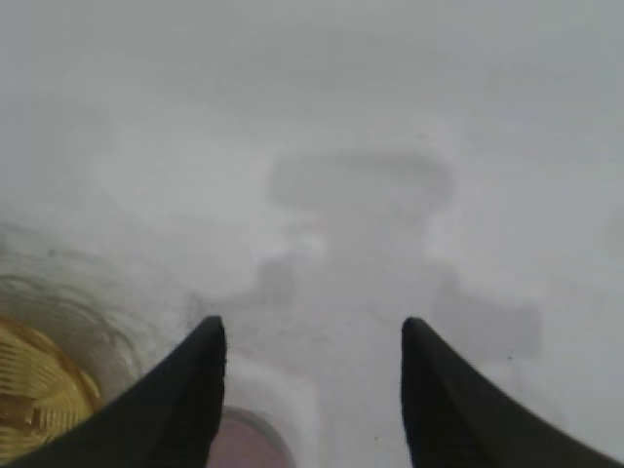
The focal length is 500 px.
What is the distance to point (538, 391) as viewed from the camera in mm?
224

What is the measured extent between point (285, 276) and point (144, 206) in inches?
3.05

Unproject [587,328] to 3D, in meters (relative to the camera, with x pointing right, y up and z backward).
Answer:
(0.120, -0.046, -0.223)

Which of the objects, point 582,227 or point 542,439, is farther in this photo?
point 582,227

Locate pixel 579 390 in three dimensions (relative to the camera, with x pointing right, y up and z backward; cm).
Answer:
(11.6, -7.4, -22.2)

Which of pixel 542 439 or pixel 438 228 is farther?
pixel 438 228

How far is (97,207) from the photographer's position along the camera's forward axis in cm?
24.8

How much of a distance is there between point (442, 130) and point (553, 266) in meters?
0.079

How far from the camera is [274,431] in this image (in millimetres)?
233

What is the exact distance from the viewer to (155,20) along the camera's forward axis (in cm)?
25.2

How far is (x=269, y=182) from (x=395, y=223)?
2.48 inches

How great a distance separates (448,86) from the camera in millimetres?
234

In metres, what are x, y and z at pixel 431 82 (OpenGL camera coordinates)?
(0.054, 0.066, -0.235)

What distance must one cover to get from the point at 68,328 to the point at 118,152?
8.9 cm

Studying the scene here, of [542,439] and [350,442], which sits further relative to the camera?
[350,442]

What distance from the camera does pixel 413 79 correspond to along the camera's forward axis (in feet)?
0.774

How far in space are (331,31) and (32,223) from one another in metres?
0.175

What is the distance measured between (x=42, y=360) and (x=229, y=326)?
85 millimetres

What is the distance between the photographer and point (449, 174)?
23.2 cm

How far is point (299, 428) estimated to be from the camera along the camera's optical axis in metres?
0.233

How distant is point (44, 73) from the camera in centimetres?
25.6
